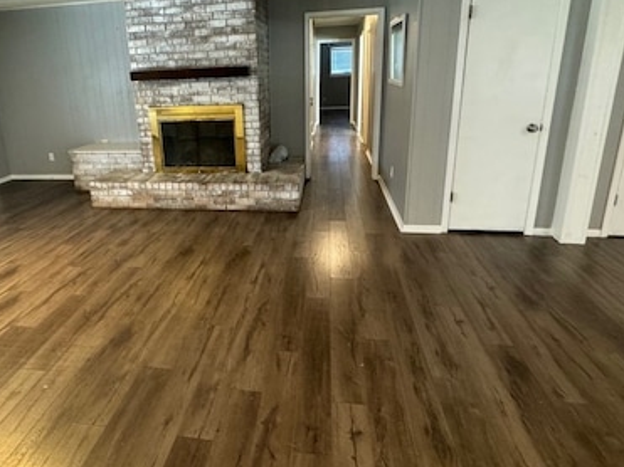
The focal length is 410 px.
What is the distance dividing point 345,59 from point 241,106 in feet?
28.8

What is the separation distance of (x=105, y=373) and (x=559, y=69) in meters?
3.82

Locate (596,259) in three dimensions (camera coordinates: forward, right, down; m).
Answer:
(3.53, 2.06, 0.16)

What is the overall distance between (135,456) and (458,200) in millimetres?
3156

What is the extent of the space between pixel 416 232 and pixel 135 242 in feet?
8.36

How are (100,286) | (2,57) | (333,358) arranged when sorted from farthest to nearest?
(2,57), (100,286), (333,358)

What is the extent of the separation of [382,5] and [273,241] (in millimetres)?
3302

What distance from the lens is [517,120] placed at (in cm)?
356

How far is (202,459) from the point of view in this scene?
163 cm

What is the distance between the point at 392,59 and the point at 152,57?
105 inches

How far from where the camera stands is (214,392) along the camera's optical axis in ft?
6.43

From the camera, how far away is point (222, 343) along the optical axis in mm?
2292

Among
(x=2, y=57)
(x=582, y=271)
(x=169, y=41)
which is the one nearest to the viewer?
(x=582, y=271)

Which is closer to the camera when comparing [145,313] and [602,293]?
[145,313]

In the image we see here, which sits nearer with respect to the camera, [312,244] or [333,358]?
[333,358]

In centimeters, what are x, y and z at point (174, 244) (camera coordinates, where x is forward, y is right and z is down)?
(353, -128, 9)

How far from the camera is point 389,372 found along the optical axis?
7.20ft

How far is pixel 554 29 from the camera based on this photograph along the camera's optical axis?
10.9 feet

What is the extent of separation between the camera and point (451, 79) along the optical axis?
3.42 meters

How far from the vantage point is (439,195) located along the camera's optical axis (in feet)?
12.4

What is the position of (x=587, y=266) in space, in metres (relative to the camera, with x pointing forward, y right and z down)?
(3.42, 1.94, 0.20)

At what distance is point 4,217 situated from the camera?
4.05 meters

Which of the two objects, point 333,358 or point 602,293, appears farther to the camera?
point 602,293
